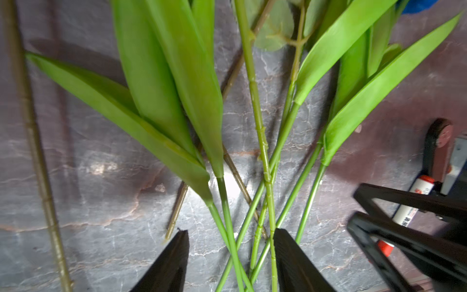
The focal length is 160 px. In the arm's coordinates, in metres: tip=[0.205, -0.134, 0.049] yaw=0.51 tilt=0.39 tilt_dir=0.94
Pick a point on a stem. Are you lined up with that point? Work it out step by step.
Stem: at (64, 273)
Spot straight below the gripper: (222, 216)
Gap right in the image ~ -0.094 m
Gap up in the image ~ -0.018 m
Image right, in the arm's axes = (cos(yaw), sin(yaw)) = (cos(0.51), sin(0.51)) = (0.873, 0.488)
Image up, in the arm's axes = (-sin(yaw), cos(yaw)) = (-0.488, 0.873)
Move = gap right * image right + gap up * image up = -0.094 * (0.873, 0.488) + (-0.018) * (-0.488, 0.873) = (-0.073, -0.062) m
New position = tip + move = (0.205, -0.134) + (-0.073, -0.062) = (0.132, -0.196) m
Distance to move = sqrt((-0.073)**2 + (-0.062)**2) = 0.096 m
Lined up (within 0.02 m)? 0.096 >= 0.02, so no
